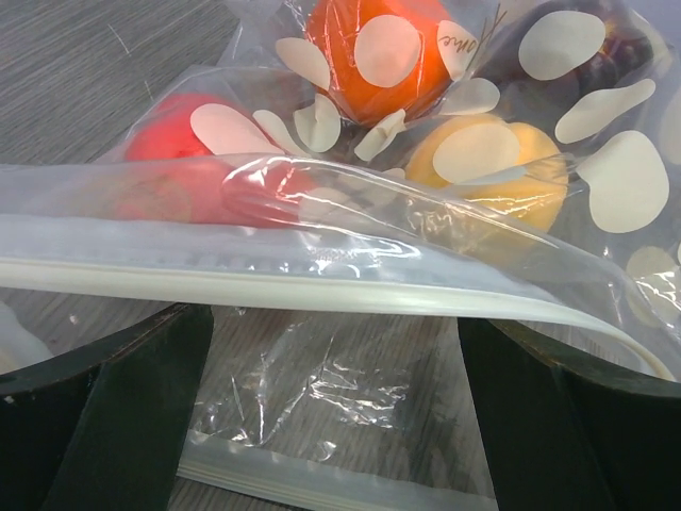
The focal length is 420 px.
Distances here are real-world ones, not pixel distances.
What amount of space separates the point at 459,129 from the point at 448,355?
8.5cm

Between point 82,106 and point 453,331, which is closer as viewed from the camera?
point 453,331

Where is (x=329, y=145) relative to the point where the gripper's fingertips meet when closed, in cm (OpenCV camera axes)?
(-0.3, -6.6, 3.3)

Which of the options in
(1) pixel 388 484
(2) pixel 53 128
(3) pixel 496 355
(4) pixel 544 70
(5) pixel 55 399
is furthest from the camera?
(2) pixel 53 128

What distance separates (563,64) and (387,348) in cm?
12.4

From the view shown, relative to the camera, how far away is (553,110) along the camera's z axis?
6.05 inches

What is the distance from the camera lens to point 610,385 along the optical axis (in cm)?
7.0

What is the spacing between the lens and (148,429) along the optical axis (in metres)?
0.10

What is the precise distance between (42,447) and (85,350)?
32 millimetres

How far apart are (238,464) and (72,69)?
0.20 meters

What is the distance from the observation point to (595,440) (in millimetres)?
70

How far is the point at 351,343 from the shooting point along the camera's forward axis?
0.16 meters

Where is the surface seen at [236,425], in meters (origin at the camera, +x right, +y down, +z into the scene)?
(-0.034, 0.055, 0.135)

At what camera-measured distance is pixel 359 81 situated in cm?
17.3

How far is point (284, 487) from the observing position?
128 millimetres

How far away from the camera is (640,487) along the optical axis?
6.4 centimetres

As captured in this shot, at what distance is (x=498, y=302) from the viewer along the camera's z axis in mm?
92

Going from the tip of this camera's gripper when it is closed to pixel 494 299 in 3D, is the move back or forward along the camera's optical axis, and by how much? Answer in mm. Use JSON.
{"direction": "back", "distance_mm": 58}

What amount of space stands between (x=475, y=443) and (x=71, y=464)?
125 mm

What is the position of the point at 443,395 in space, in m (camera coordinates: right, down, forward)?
(0.038, 0.051, 0.155)

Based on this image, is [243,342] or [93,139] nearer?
[243,342]

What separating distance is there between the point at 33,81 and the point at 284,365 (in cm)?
18.3

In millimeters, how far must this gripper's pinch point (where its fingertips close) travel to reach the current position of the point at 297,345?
21

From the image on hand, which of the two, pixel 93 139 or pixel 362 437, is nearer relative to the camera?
pixel 362 437

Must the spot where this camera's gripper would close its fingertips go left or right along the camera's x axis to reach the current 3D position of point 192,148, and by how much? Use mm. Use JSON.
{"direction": "left", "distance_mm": 40}

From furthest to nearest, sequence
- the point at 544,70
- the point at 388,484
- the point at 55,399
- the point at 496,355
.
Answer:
the point at 544,70, the point at 388,484, the point at 496,355, the point at 55,399

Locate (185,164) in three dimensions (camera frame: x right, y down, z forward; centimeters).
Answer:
(-4.2, -2.5, 11.4)
